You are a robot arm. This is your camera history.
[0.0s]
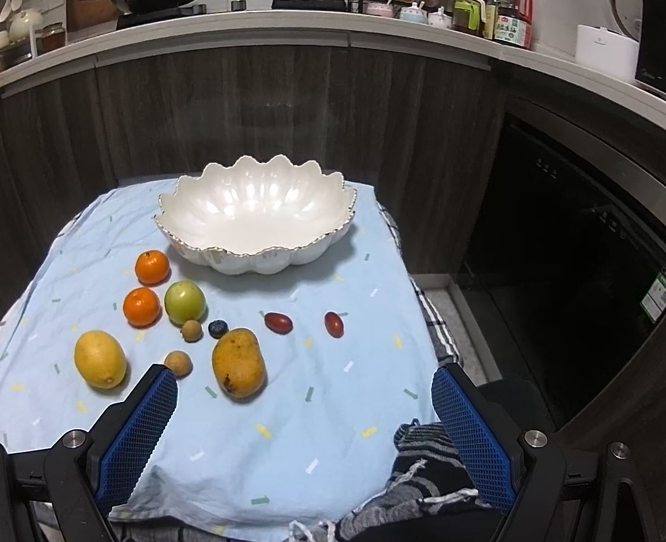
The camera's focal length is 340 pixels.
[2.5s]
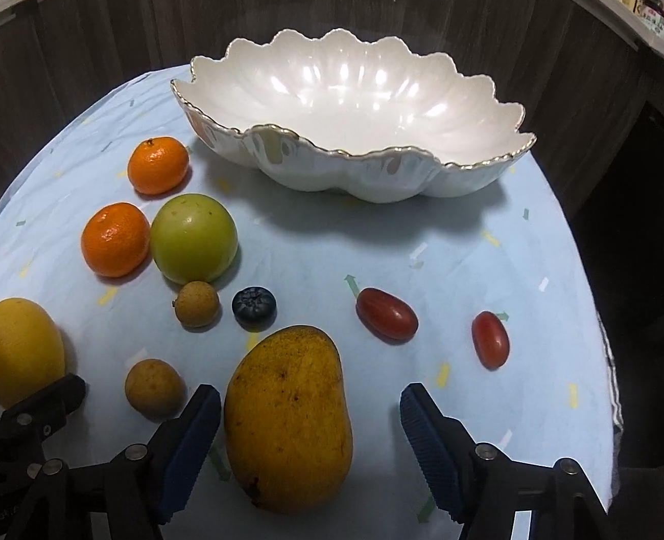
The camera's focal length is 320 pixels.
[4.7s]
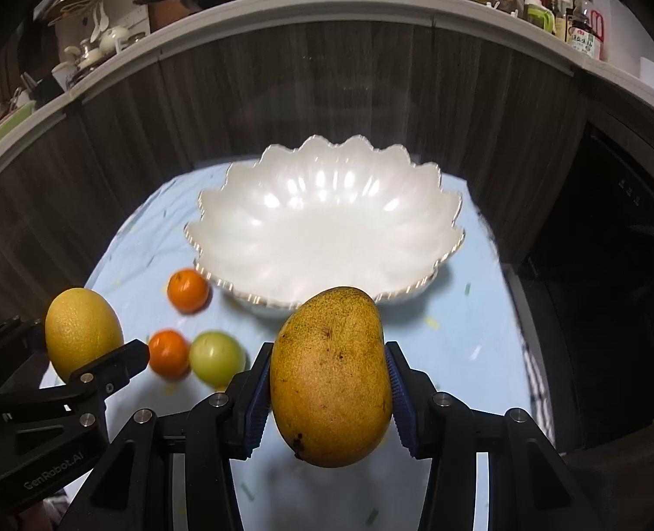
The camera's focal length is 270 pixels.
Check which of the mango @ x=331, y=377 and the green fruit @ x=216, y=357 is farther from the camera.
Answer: the green fruit
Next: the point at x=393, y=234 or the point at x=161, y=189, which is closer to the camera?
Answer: the point at x=393, y=234
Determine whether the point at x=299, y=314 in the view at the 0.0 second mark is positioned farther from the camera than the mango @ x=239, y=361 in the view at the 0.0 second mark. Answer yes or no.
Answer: yes
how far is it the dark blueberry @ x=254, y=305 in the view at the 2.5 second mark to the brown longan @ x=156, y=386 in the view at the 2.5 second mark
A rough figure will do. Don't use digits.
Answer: sixty millimetres
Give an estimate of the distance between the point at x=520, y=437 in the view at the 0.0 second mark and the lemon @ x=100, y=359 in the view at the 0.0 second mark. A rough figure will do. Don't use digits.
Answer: three hundred twenty-five millimetres
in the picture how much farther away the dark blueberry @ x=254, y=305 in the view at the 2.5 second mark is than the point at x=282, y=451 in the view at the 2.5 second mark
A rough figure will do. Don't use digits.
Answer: fifty-nine millimetres
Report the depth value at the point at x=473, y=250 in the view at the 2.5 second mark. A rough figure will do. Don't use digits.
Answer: one hundred ninety-six millimetres
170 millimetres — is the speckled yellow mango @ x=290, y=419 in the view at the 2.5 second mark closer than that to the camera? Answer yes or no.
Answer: yes
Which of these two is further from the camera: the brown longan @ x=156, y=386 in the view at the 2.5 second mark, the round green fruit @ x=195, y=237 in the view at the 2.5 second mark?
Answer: the round green fruit
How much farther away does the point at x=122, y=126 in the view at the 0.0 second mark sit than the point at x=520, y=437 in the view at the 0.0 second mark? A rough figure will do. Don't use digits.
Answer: five hundred ninety-five millimetres
